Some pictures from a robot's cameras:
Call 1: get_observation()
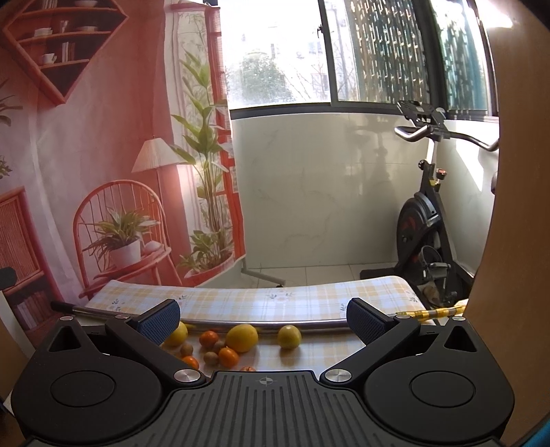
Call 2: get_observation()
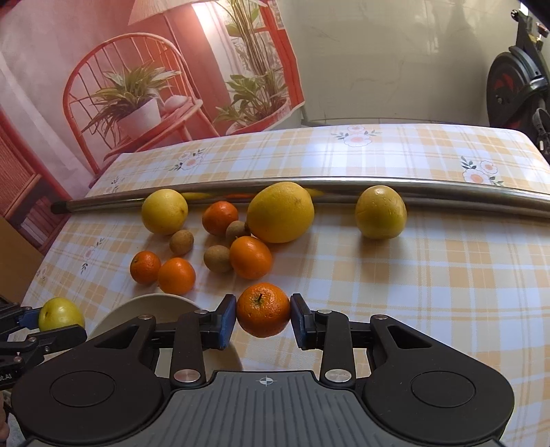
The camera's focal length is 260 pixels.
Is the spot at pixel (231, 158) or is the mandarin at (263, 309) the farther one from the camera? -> The spot at pixel (231, 158).
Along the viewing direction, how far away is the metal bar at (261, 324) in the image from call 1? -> 51.4 cm.
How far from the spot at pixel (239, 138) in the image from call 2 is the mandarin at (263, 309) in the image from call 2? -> 36.6 cm.
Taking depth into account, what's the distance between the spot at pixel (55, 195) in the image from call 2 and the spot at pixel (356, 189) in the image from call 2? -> 78.2 cm.
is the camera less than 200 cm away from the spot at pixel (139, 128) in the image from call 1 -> Yes.
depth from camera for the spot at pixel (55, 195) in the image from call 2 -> 56.3 cm.
